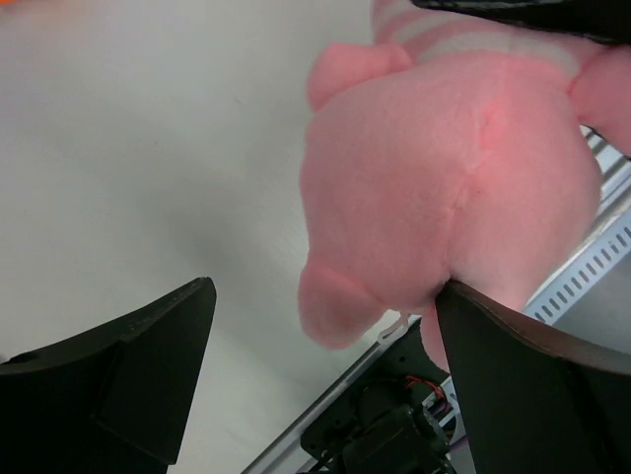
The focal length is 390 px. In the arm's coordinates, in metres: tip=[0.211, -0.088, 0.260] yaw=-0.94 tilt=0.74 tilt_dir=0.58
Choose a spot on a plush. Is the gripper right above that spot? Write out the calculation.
Plush: at (450, 167)
Spot straight below the gripper: (323, 287)
Offset right in the picture: about 0.042 m
Offset up in the picture: about 0.045 m
Picture right, in the arm's axes = (cos(yaw), sin(yaw)) = (cos(-0.94), sin(-0.94)) = (0.590, -0.808)
Picture up, in the arm's axes = (-sin(yaw), cos(yaw)) = (0.808, 0.590)
Move = offset right * picture right + offset up * picture up = 0.042 * (0.590, -0.808) + 0.045 * (0.808, 0.590) = (0.061, -0.007) m
New position = tip + move = (0.211, -0.088) + (0.061, -0.007) = (0.272, -0.095) m
Length of the move = sqrt(0.061^2 + (-0.007)^2) = 0.061 m
Lined up (within 0.02 m)? 0.061 >= 0.02, so no
